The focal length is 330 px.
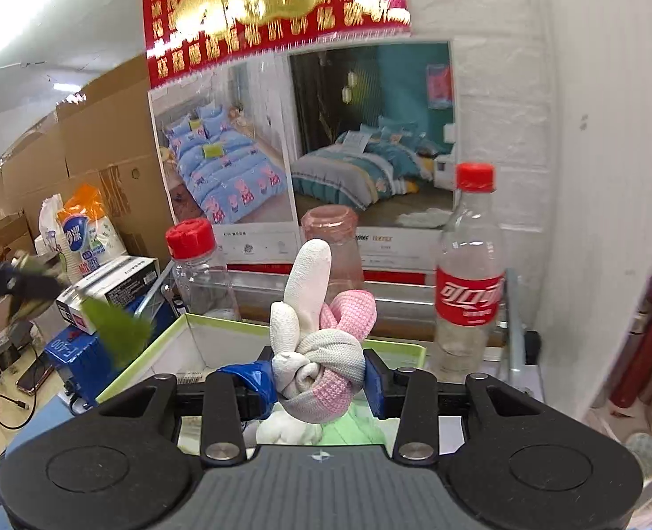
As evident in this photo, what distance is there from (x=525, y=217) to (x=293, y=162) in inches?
11.34

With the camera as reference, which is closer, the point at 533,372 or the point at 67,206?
the point at 533,372

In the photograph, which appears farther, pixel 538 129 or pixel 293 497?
pixel 538 129

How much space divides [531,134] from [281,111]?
28.8 cm

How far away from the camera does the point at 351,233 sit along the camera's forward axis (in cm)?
29.0

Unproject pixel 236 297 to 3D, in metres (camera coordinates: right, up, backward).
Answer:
(-0.114, -0.041, -0.410)

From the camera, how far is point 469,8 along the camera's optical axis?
0.246 meters

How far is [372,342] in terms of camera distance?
0.294 meters

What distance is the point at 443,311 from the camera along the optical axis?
0.872ft

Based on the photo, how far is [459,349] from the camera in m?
0.276

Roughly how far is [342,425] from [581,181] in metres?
0.311

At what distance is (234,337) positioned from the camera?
34.9 cm

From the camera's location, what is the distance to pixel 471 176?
0.712ft

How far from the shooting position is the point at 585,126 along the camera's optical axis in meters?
0.206

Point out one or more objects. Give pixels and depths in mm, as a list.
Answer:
- cola bottle (471,286): 238 mm
- green box (174,339): 347 mm
- bedding poster (311,153): 375 mm

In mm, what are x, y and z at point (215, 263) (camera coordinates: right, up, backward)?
(-125, 2, -359)

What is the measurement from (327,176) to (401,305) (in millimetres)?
172

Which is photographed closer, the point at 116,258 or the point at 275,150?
the point at 275,150
